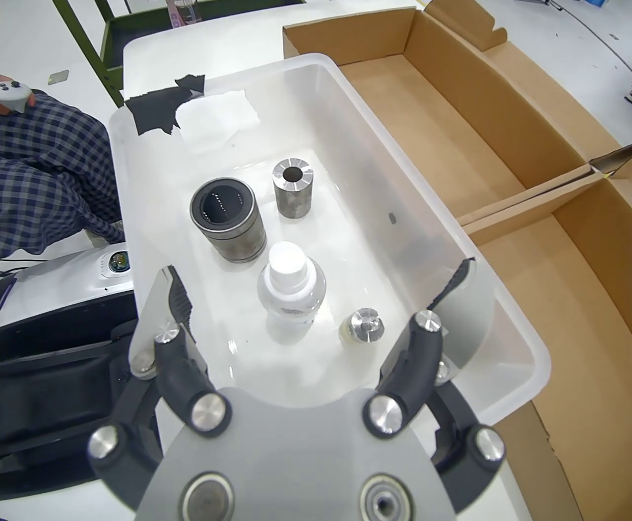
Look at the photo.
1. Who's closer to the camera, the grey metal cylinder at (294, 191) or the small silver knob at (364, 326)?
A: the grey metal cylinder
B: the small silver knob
B
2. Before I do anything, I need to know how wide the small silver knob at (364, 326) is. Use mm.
25 millimetres
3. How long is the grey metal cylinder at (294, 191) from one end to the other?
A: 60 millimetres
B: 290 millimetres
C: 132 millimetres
A
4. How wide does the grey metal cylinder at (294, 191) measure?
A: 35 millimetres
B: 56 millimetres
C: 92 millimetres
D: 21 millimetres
A
